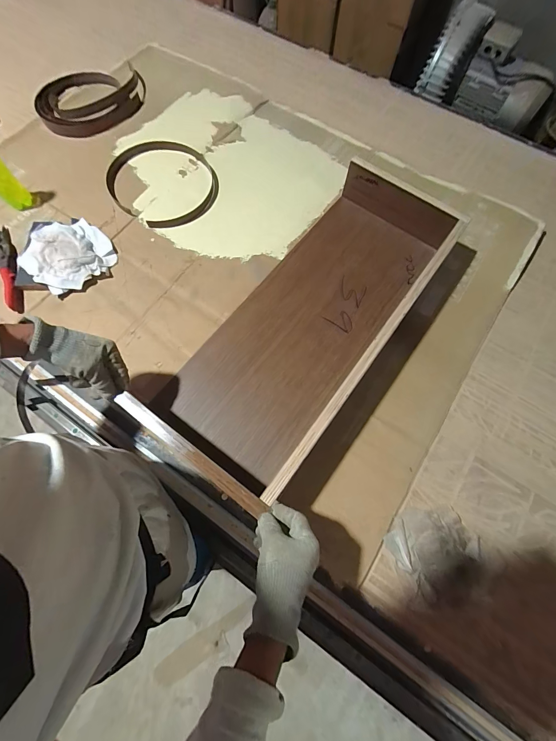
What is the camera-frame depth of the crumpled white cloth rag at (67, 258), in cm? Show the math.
Edges: (16, 258), (117, 258)
True span across the view: about 22.9 cm
Span in the image = 117 - 16 = 101 px
Focal length: about 310 px
Distance from the camera = focal length * true span / span in the image = 310 * 22.9 / 101 = 70.3 cm
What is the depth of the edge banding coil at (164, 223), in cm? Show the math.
Edges: (106, 185), (219, 185)
True span across the view: about 28.4 cm
Span in the image = 219 - 106 = 113 px
Distance from the camera = focal length * true span / span in the image = 310 * 28.4 / 113 = 77.9 cm
